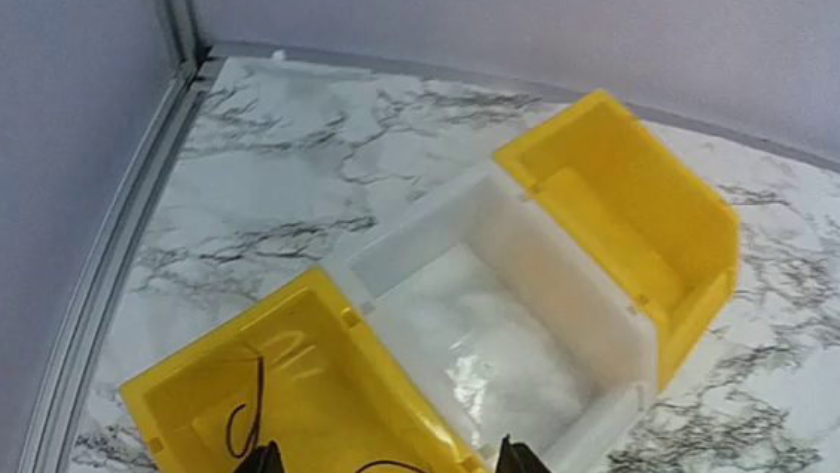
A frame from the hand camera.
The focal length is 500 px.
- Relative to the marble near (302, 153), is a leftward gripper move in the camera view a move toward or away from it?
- Toward.
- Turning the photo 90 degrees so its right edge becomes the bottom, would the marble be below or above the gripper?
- Above.
